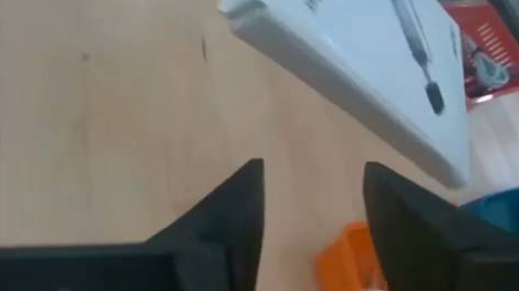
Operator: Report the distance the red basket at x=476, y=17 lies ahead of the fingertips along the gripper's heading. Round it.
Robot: The red basket at x=476, y=17 is 0.35m ahead.
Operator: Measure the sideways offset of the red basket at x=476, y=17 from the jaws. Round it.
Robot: 0.22m to the right, roughly.
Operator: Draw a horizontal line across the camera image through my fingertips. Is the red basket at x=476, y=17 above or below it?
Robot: The red basket at x=476, y=17 appears above the fingertips in the camera image.
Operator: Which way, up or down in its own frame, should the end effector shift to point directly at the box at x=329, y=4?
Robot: It's up.
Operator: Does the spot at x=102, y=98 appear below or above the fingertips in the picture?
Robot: The spot at x=102, y=98 appears above the fingertips in the picture.
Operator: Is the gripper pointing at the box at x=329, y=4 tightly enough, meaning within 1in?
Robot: No
